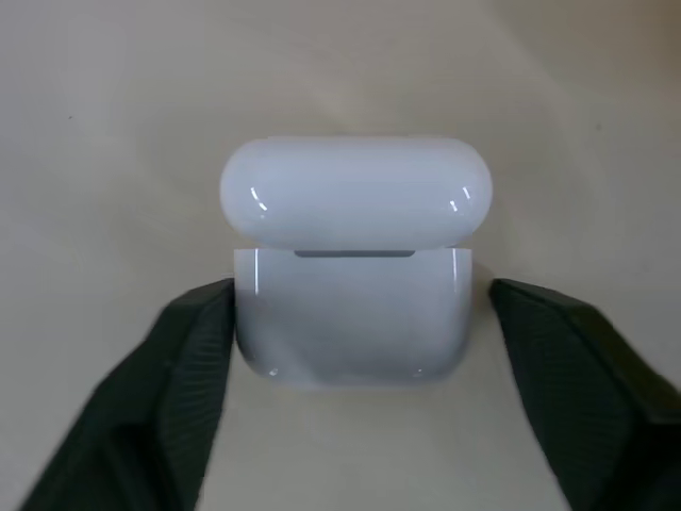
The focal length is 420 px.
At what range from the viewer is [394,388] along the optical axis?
0.086m

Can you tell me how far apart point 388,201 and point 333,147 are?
0.048ft

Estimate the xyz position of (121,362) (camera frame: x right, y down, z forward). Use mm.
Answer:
(-33, 16, 63)

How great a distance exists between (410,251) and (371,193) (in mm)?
18

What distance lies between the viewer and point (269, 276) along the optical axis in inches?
3.39

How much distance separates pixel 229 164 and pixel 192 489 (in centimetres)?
5.5

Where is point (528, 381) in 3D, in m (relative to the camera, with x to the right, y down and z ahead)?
(0.036, 0.024, 0.081)

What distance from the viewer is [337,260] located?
8.5 centimetres

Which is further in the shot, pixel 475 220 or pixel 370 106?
pixel 370 106

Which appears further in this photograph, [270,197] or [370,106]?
[370,106]

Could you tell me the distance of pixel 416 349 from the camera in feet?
0.281

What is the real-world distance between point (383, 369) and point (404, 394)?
14 mm

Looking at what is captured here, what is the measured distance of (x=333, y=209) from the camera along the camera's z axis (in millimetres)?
73

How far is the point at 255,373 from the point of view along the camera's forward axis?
0.090 m

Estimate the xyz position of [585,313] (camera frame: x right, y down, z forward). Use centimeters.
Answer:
(4.3, 1.0, 7.2)

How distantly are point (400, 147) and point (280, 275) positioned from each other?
0.113 feet

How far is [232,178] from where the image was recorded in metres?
0.074

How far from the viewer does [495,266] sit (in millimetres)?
99

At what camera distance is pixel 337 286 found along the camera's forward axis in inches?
3.33

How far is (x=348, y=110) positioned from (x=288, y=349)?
0.202 ft
